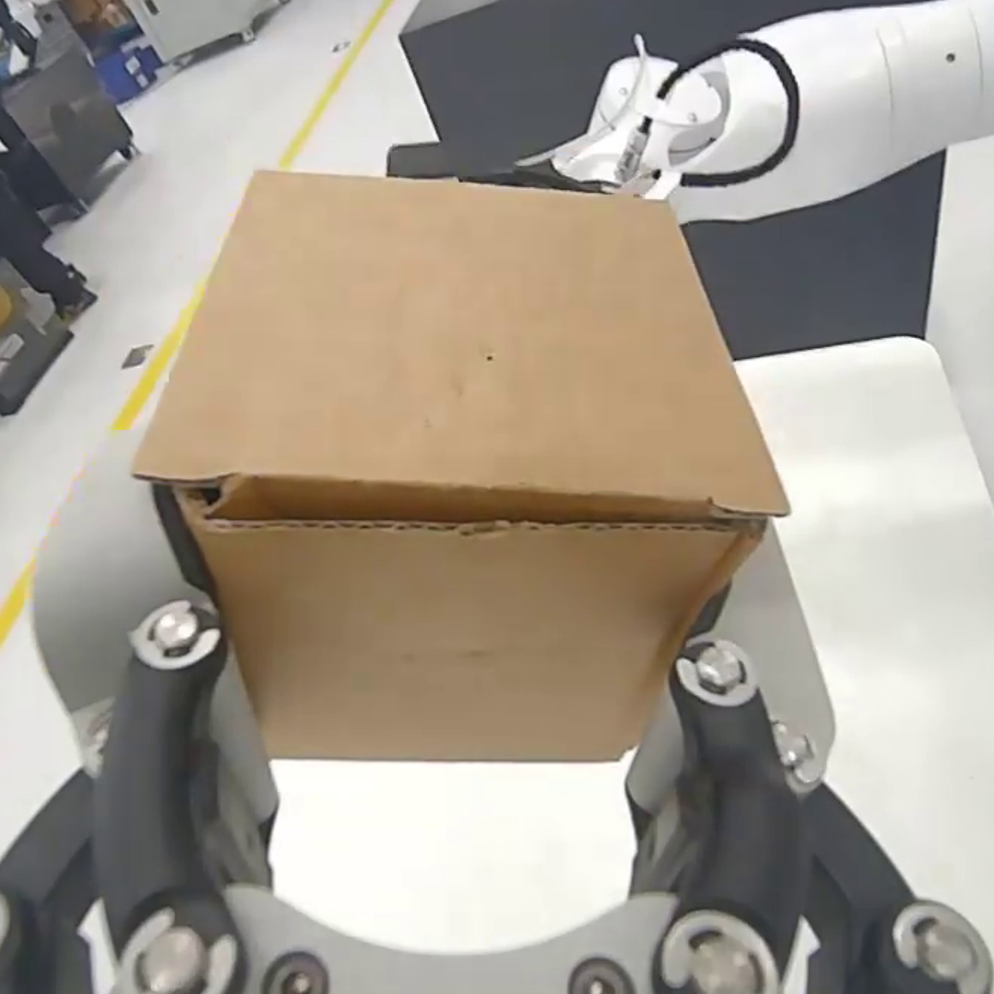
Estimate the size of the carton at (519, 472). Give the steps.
True size ≈ 8.0 cm
Edge pixels: (136, 460), (777, 481)
Apparent size = √((777 - 136)² + (481 - 460)²) = 641 px
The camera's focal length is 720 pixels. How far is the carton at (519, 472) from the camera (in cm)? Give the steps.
Depth = focal length × true size / apparent size = 720 × 8.0 / 641 = 9.0 cm
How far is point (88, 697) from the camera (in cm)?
8.4
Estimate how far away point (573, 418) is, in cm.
9.6
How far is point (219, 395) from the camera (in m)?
0.096
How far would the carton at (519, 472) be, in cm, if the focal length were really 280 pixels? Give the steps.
Depth = focal length × true size / apparent size = 280 × 8.0 / 641 = 3.5 cm
